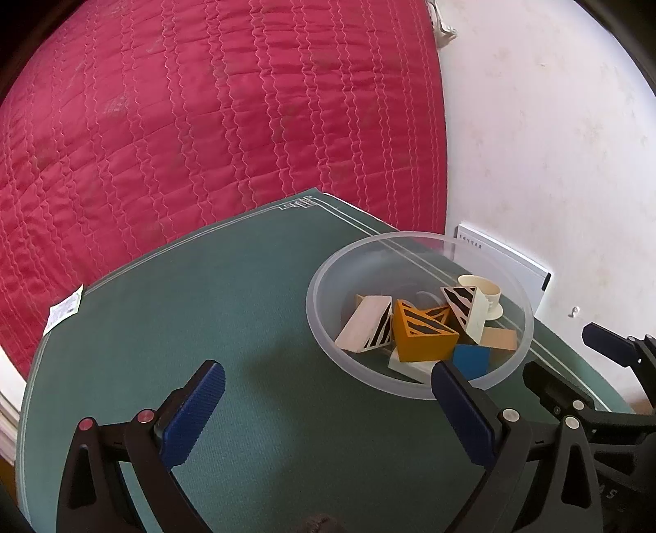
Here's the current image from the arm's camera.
**Please estimate how far the green mat located at x=205, y=311 lies from the blue block located at x=471, y=359.**
29.5cm

**Find which of the orange striped wedge located at x=422, y=333 and the green mat located at x=205, y=311 lies farther from the camera.**
the green mat

**depth from camera for the spot at x=224, y=125**
42.2cm

**From the camera, how far is the red quilted cover located at x=205, y=122?**
39.9cm

**Depth estimate for the spot at x=159, y=158, please.**
39.0cm

**For this image, is the spot at x=222, y=205 less than 100cm away from the camera? Answer yes or no.**
yes

**Length of the straight line joining the red quilted cover located at x=205, y=122 and the orange striped wedge located at x=422, y=333?**
54.6cm

**Estimate the distance between the camera and the blue block located at x=471, y=359.**
16.3cm

